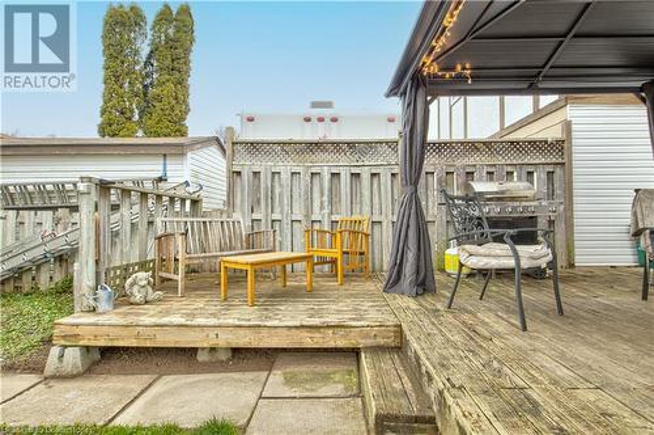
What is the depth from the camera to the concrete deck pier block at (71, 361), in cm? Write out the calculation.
Edge pixels: (46, 358), (100, 358)
Real size across the view ≈ 37.4 cm
Apparent size = 100 - 46 = 54 px
Focal length ≈ 360 px
Depth = focal length * real size / apparent size = 360 * 37.4 / 54 = 249.3 cm
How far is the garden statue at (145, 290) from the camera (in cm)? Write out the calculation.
Edge pixels: (125, 292), (163, 293)
Real size across the view ≈ 33.0 cm
Apparent size = sqrt((163 - 125)^2 + (293 - 292)^2) = 38 px
Depth = focal length * real size / apparent size = 360 * 33.0 / 38 = 312.6 cm
